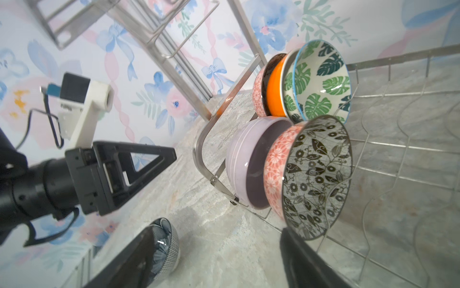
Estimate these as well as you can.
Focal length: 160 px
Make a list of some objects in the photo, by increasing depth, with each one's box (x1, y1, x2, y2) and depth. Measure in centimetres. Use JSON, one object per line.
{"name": "light purple bowl", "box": [226, 116, 292, 209], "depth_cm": 17.1}
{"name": "black floral patterned bowl", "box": [282, 115, 352, 240], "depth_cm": 20.7}
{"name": "green leaf patterned bowl", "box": [280, 49, 303, 124], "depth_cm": 21.8}
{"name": "orange bowl", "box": [267, 55, 288, 117], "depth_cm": 22.7}
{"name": "green leaf patterned bowl", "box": [292, 40, 351, 123], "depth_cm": 26.6}

